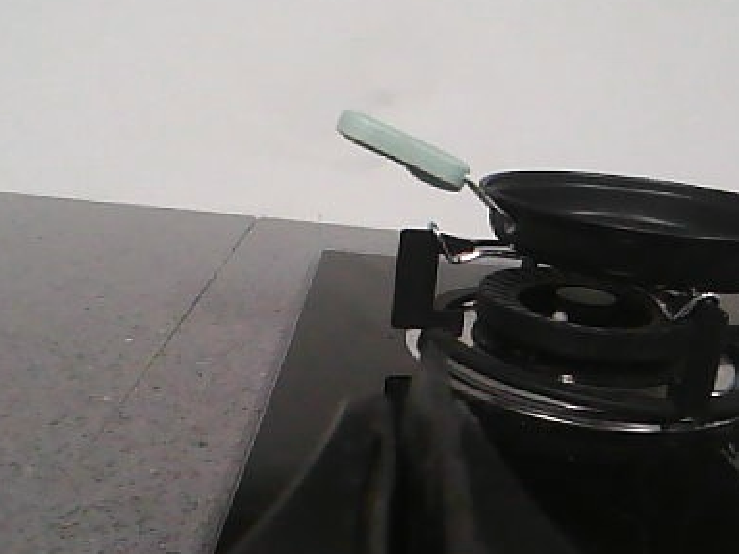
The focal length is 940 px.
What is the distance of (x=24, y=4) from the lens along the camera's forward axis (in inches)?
28.30

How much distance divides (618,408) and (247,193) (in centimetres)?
42.4

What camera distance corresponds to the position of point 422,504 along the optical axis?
0.107 m

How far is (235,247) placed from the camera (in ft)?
2.195

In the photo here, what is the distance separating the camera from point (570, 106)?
28.32 inches

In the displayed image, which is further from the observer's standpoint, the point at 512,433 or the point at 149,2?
the point at 149,2

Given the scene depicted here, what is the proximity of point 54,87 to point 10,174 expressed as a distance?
8.0 cm

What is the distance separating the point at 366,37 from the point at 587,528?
1.553 ft

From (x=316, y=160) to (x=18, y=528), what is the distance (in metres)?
0.467

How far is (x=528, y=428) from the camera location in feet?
1.326

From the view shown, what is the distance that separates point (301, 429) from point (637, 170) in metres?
0.438

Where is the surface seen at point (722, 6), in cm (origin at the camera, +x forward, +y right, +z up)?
(69.1, 26.3, 20.2)

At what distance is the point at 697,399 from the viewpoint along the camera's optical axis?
0.403 metres

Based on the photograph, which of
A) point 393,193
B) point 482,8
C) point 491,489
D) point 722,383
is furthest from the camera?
point 393,193

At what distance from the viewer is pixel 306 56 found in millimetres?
720

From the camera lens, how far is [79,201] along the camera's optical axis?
2.514 ft

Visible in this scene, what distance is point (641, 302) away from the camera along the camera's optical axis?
16.74 inches

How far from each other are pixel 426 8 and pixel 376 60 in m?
0.054

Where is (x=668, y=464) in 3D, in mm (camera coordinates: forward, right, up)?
(384, 122, -77)

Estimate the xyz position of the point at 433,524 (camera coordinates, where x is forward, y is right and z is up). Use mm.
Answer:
(96, 7, -25)

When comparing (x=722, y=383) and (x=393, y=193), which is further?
(x=393, y=193)

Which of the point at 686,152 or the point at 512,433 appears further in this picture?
the point at 686,152

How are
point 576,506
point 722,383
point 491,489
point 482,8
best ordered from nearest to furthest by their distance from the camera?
1. point 491,489
2. point 576,506
3. point 722,383
4. point 482,8
